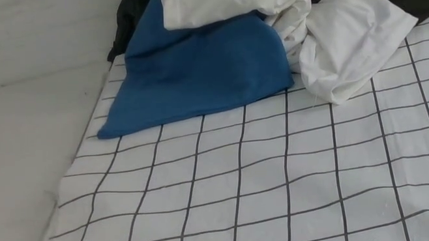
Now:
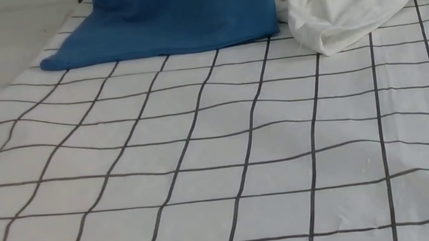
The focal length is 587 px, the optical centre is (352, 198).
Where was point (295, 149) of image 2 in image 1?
[326, 198]
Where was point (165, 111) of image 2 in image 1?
[214, 171]
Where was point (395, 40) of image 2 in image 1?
[393, 83]
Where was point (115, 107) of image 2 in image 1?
[171, 170]
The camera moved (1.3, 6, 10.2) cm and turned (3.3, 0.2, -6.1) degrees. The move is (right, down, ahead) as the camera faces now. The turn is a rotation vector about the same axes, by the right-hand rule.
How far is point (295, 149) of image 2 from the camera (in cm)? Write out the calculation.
Same point in image 1: (326, 198)
Lens distortion: small
Corrected for the turn = (326, 198) rotated by (-3.3, -0.2, 6.1) degrees = (322, 229)
Parallax in y = 229 - 149 = 80 px
Pixels from centre = 229 - 198 = 31 px
Depth = (focal length * move down - pixels from centre * move ahead) / parallax = (587 * 6 - 31 * 10.2) / 80 = (3522 - 316.2) / 80 = 3205.8 / 80 = 40.1 cm
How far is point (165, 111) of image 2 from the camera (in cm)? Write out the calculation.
Same point in image 1: (214, 171)
Lens distortion: small
Corrected for the turn = (214, 171) rotated by (-3.3, -0.2, 6.1) degrees = (214, 190)
Parallax in y = 190 - 111 = 79 px
Pixels from centre = 190 - 198 = -8 px
Depth = (focal length * move down - pixels from centre * move ahead) / parallax = (587 * 6 - (-8) * 10.2) / 79 = (3522 - (-81.6)) / 79 = 3603.6 / 79 = 45.6 cm
